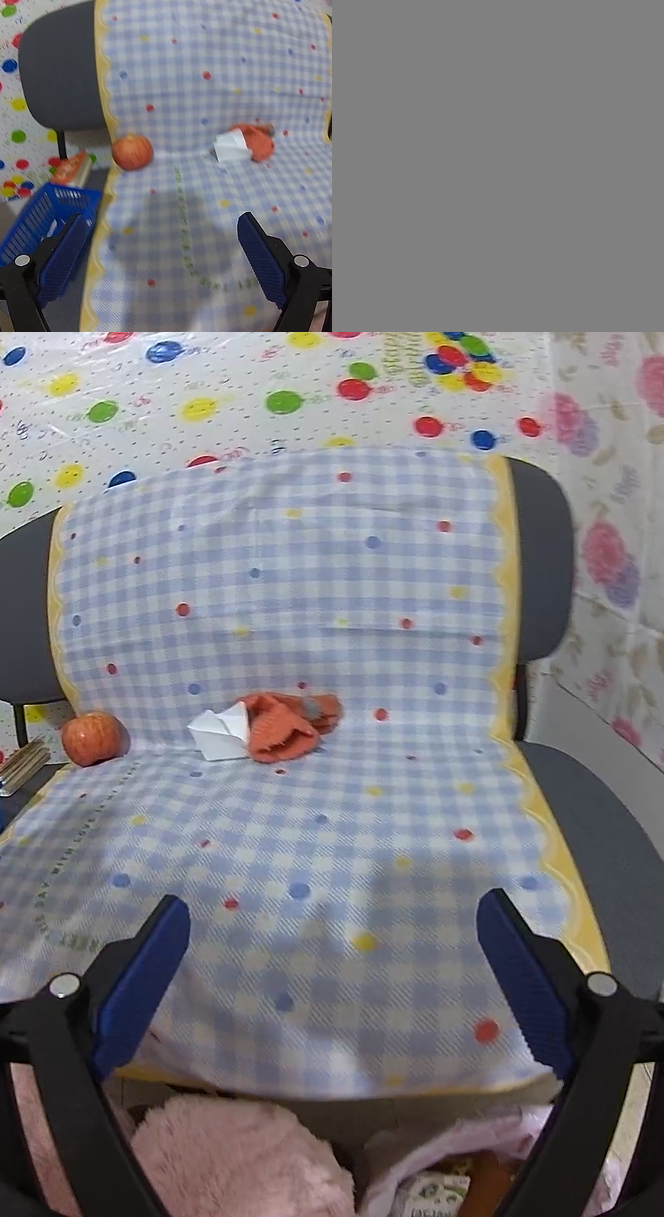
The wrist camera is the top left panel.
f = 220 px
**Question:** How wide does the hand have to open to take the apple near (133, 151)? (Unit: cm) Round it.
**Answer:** It's about 9 centimetres across.

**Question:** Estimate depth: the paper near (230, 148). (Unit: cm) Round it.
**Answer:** I'd estimate 41 centimetres.

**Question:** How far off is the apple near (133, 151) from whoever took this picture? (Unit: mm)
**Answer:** Around 413 millimetres.

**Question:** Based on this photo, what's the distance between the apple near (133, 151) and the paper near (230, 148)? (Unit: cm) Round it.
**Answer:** My estimate is 19 centimetres.

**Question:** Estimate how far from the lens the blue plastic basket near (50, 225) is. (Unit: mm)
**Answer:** Roughly 315 millimetres.

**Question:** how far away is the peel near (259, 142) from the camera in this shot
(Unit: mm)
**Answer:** It's roughly 405 millimetres from the lens.

